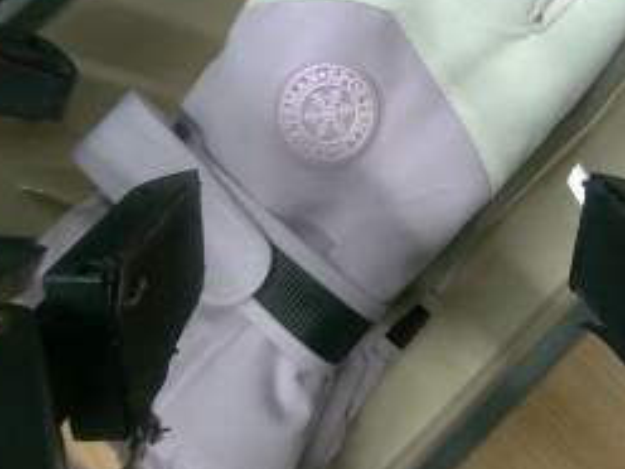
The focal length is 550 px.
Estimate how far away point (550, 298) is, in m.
0.190
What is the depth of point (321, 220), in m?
0.157
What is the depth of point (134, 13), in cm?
21.1
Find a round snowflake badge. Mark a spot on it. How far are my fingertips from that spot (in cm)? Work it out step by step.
Where the fingertips would meet: at (377, 215), depth: about 11.2 cm
Round snowflake badge: at (328, 112), depth: about 15.4 cm
Forward = object depth - fingertip depth = 15.4 - 11.2 = 4.2 cm
Right of the fingertips: about -1.0 cm
Down from the fingertips: about -2.6 cm
Total distance = sqrt(forward^2 + right^2 + down^2) = sqrt(4.2^2 + (-1.0)^2 + (-2.6)^2) = 5.0 cm
